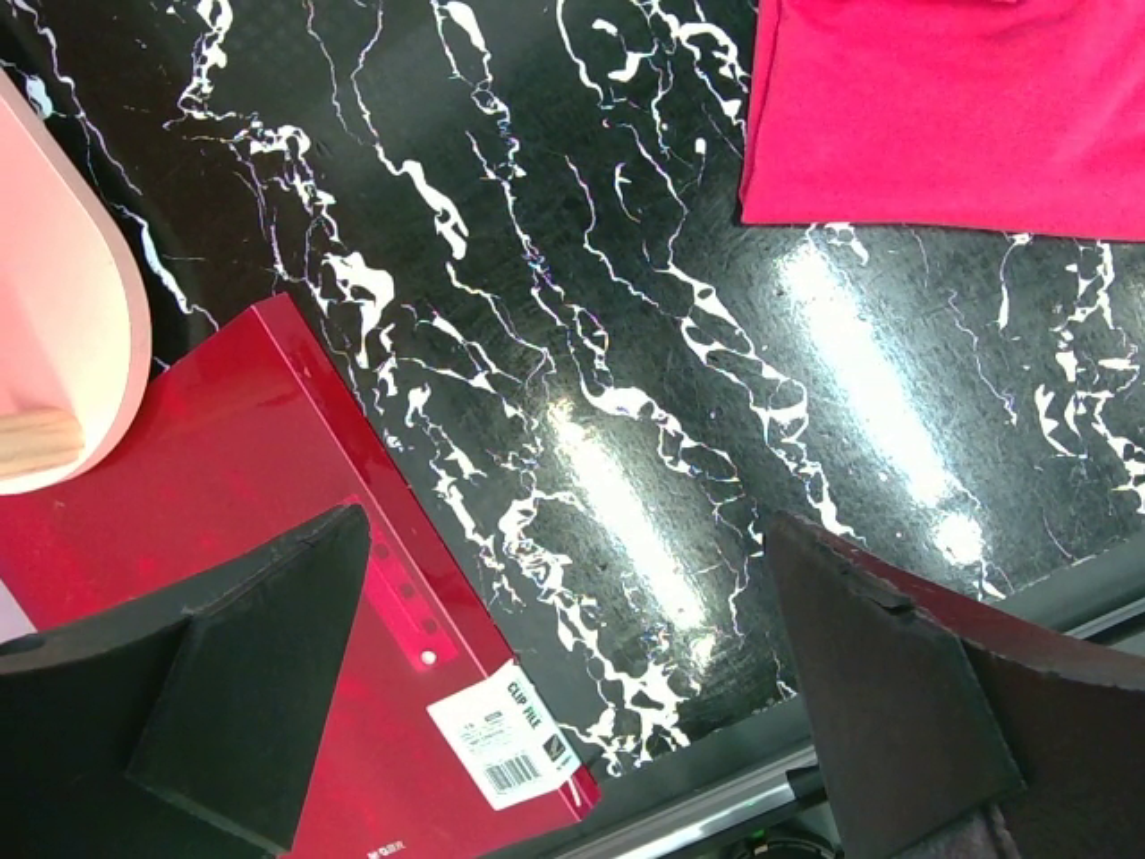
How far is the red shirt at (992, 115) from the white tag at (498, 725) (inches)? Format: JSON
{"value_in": 14.2}
